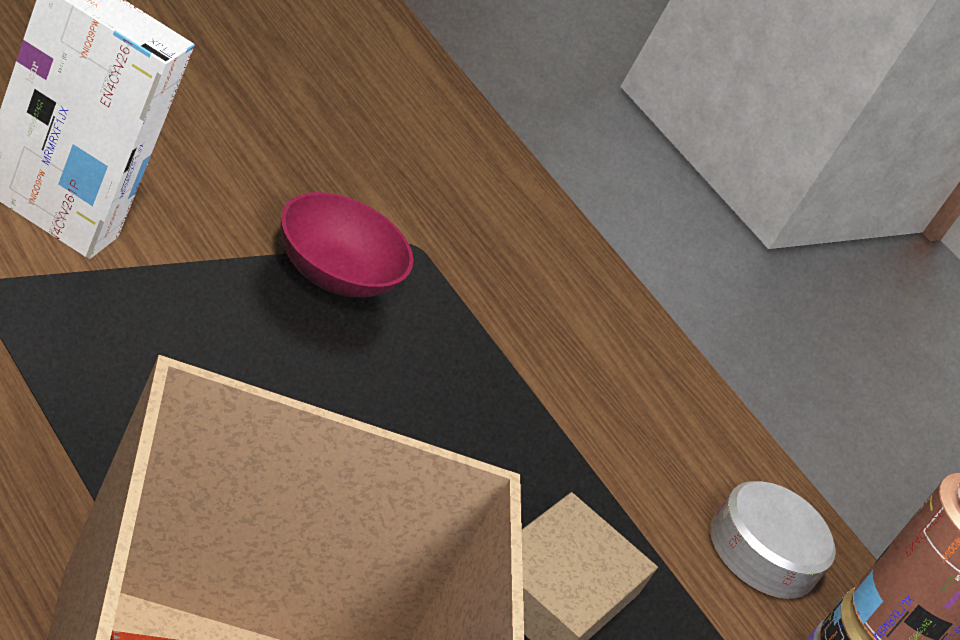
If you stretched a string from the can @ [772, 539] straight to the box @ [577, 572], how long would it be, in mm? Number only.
175
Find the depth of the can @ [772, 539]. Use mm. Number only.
1242
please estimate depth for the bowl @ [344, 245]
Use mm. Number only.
1338
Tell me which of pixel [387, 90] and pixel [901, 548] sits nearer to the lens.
pixel [901, 548]
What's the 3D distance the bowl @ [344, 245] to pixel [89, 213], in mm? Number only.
214
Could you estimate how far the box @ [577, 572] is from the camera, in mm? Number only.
1138
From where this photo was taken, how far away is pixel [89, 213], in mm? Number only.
1194
